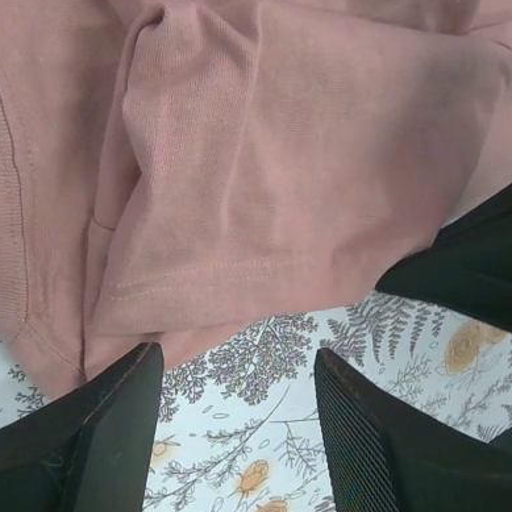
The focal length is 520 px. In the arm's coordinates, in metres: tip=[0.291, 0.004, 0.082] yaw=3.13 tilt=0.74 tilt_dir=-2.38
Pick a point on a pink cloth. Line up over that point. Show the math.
Pink cloth: at (186, 157)
Where the gripper would land: (163, 302)
Gap right in the image ≈ -0.002 m
Gap up in the image ≈ 0.054 m
Image right, in the arm's axes = (cos(yaw), sin(yaw)) = (cos(3.13), sin(3.13)) = (-1.000, 0.012)
Image up, in the arm's axes = (-sin(yaw), cos(yaw)) = (-0.012, -1.000)
Move = gap right * image right + gap up * image up = -0.002 * (-1.000, 0.012) + 0.054 * (-0.012, -1.000) = (0.001, -0.054) m
New position = tip + move = (0.291, 0.004) + (0.001, -0.054) = (0.292, -0.050) m
Distance to move = sqrt(0.001^2 + (-0.054)^2) = 0.054 m
Lined up already (within 0.02 m)? 0.054 >= 0.02, so no
